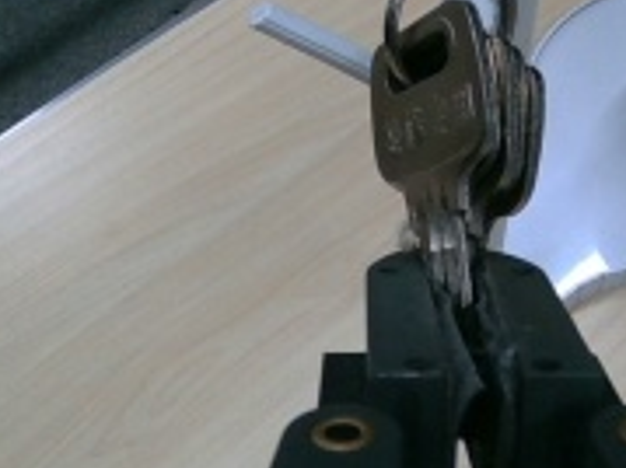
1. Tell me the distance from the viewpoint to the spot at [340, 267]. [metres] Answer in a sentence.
The z-distance from the camera to the spot at [340, 267] is 0.330 metres.
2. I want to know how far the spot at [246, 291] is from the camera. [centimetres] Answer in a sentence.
Relative to the camera, the spot at [246, 291] sits at a depth of 33.1 centimetres.
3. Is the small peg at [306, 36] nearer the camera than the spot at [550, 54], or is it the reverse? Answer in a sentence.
For the small peg at [306, 36] versus the spot at [550, 54], closer to the camera is the small peg at [306, 36].
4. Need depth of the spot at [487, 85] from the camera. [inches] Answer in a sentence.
In this image, the depth of the spot at [487, 85] is roughly 4.2 inches.
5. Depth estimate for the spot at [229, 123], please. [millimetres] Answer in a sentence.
The spot at [229, 123] lies at roughly 378 millimetres from the camera.
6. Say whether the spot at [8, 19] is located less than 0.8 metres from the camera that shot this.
No.
